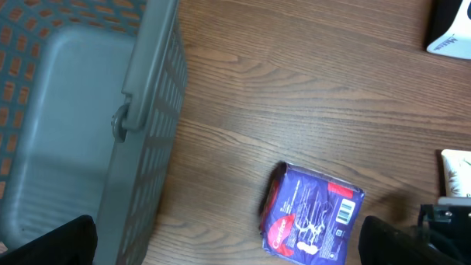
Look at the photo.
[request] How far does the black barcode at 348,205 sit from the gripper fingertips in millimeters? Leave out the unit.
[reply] 313
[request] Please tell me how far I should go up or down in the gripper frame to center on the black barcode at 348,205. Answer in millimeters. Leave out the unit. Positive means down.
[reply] 162
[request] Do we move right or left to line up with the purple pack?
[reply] right
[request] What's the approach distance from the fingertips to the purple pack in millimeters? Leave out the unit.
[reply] 206
